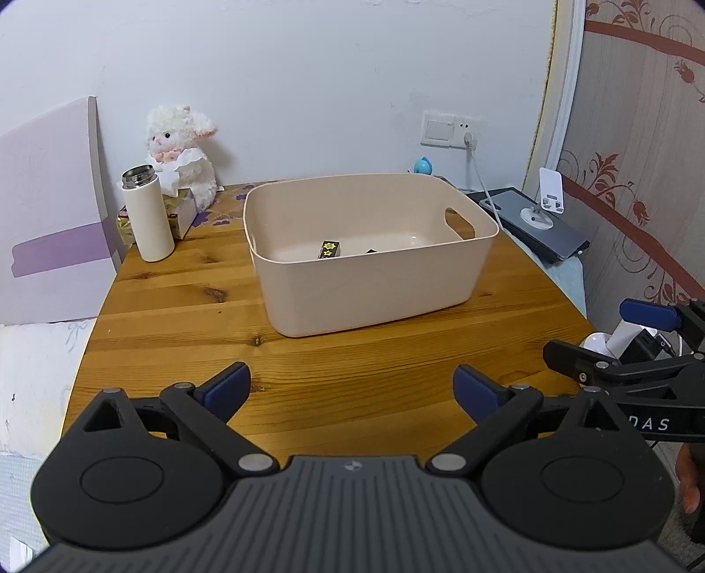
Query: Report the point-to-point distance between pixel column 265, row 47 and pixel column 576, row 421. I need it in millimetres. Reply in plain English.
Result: Taking depth into account, pixel column 265, row 47 and pixel column 576, row 421 are 768 mm apart.
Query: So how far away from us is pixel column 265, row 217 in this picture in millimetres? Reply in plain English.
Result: The z-distance from the camera to pixel column 265, row 217 is 460 mm.
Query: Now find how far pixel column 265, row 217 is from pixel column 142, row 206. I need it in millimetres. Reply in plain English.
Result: Going straight from pixel column 142, row 206 to pixel column 265, row 217 covers 202 mm.
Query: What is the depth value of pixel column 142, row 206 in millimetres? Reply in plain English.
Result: Judging by eye, pixel column 142, row 206 is 418 mm from the camera.
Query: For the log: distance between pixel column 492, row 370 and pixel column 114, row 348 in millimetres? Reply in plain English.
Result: The estimated distance from pixel column 114, row 348 to pixel column 492, row 370 is 479 mm.
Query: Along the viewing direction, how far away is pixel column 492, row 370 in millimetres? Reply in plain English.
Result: The estimated depth of pixel column 492, row 370 from the camera is 360 mm.
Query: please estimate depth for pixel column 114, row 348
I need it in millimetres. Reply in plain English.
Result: In this image, the depth of pixel column 114, row 348 is roughly 340 mm.
